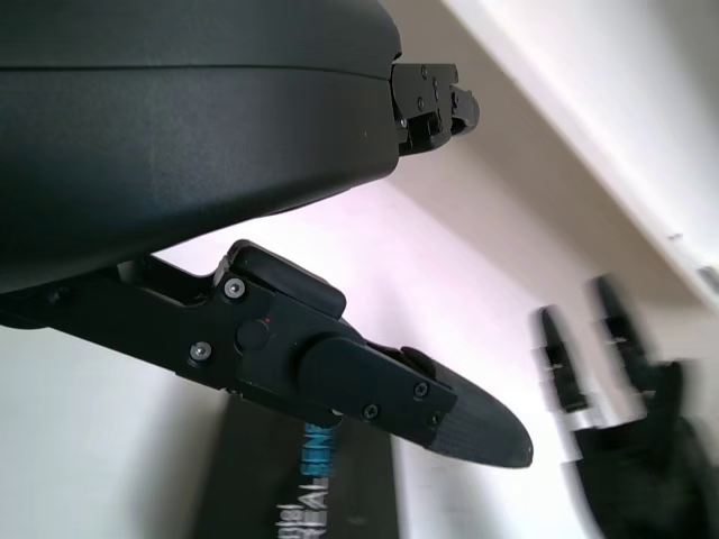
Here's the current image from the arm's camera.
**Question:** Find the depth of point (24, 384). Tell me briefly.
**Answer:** Point (24, 384) sits about 19.5 cm away.

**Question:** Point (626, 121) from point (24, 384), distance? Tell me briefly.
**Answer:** I'd say 42.0 cm.

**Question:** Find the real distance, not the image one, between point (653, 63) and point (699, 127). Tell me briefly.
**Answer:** That's roughly 7.5 cm.

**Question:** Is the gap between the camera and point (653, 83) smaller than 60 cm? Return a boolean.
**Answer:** True

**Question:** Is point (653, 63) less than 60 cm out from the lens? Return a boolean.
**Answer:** True

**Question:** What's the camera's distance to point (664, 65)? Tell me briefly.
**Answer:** Looks like 31.6 cm.

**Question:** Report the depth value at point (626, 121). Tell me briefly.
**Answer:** 34.0 cm, roughly.

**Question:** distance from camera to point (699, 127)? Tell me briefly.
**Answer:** Maybe 34.6 cm.

